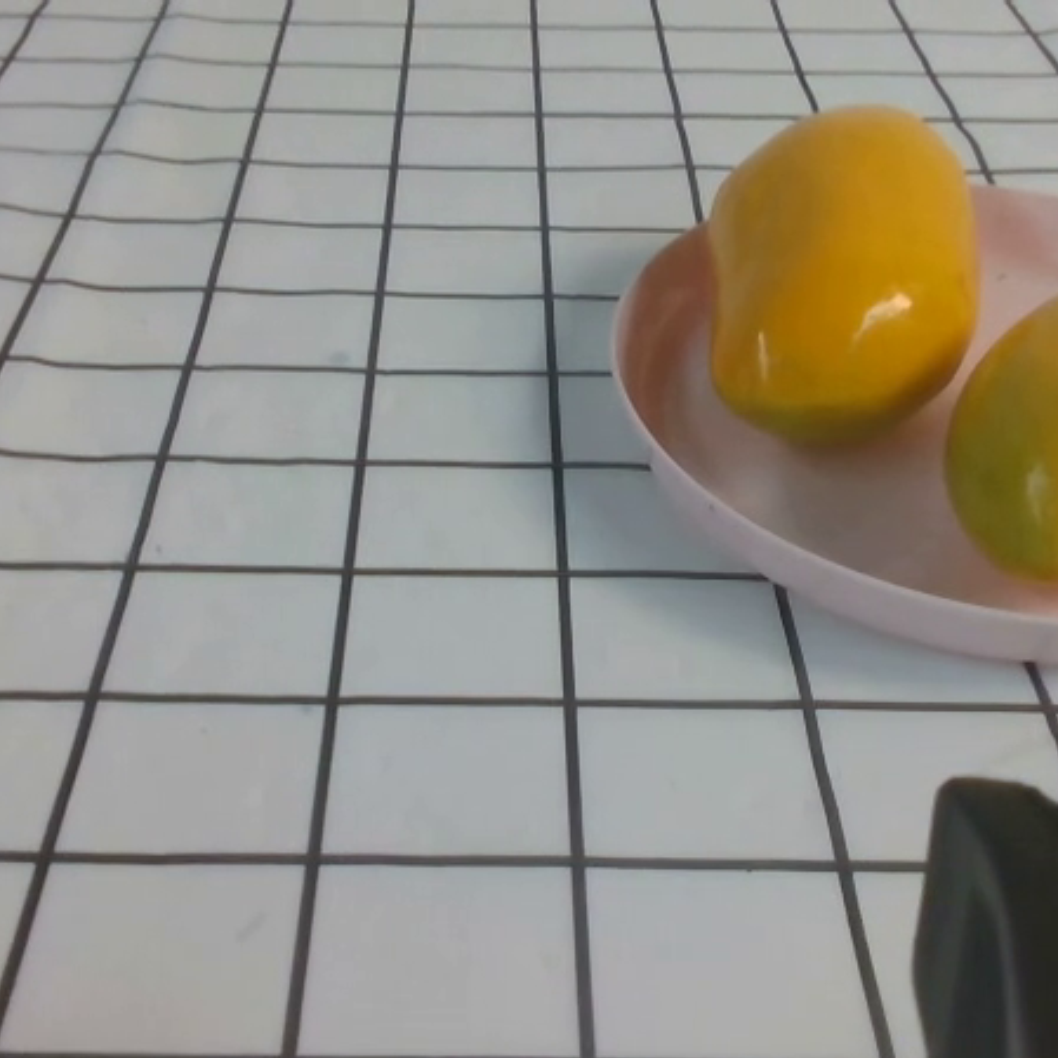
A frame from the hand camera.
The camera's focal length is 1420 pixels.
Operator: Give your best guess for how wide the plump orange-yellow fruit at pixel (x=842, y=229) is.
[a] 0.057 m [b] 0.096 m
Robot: a
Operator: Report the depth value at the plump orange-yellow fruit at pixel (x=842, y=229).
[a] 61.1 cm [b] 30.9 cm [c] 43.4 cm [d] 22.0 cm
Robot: b
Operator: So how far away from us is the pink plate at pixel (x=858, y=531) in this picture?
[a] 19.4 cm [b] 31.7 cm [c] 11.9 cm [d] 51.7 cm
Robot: b
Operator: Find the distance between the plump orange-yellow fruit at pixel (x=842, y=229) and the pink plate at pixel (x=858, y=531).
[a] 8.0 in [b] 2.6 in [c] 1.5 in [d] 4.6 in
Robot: b
